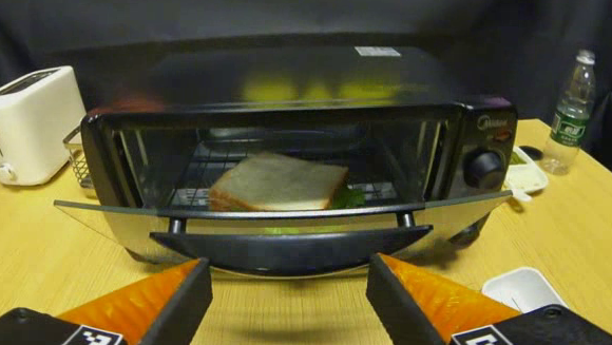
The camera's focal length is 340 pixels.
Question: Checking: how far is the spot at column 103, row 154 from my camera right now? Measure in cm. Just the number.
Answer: 21.5

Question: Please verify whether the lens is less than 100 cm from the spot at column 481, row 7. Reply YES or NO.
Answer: YES

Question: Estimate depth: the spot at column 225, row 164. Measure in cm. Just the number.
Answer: 39.5

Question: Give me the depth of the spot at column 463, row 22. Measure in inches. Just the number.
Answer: 20.8

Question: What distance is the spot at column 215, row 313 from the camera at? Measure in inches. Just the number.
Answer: 10.6

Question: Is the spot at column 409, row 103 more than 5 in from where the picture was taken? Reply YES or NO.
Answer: YES

